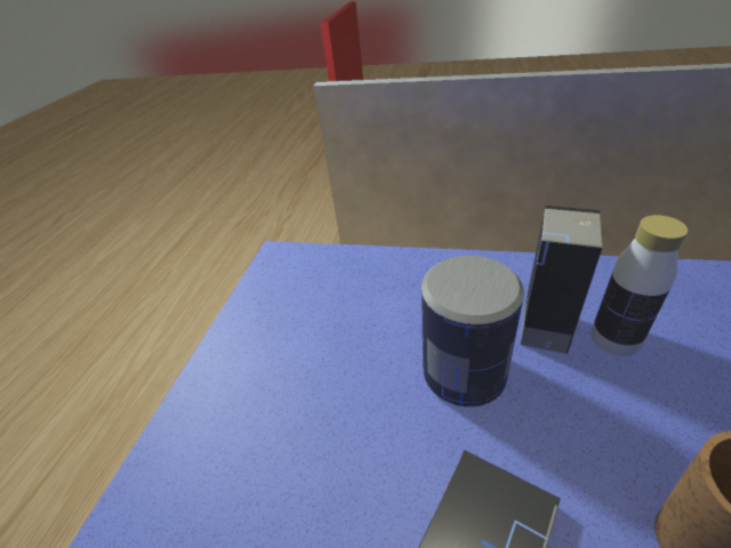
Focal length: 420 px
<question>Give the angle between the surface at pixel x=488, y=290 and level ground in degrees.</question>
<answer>0</answer>
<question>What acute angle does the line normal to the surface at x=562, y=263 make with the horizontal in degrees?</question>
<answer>0</answer>
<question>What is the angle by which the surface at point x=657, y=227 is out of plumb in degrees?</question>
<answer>90</answer>
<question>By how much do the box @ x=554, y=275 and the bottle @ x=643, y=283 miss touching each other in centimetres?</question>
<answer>2.0</answer>
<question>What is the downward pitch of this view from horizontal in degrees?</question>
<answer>40</answer>
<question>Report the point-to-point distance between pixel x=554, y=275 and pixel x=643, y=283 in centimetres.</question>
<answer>6.5</answer>
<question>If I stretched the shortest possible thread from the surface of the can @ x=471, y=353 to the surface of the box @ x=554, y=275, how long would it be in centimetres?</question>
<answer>2.7</answer>
